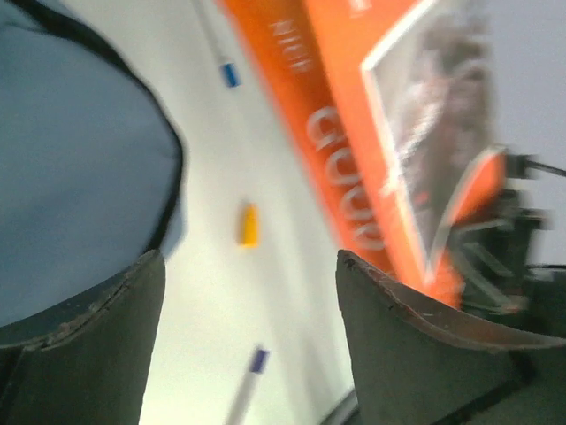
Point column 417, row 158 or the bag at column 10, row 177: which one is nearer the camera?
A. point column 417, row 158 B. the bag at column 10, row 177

A.

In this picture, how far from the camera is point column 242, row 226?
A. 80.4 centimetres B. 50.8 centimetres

B.

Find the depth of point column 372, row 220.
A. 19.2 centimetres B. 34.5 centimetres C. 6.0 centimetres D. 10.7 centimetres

A.

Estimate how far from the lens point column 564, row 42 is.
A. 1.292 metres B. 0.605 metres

B.

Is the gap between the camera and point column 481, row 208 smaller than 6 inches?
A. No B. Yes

A.

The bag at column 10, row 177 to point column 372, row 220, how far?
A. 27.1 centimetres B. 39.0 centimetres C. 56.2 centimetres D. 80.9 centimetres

A.

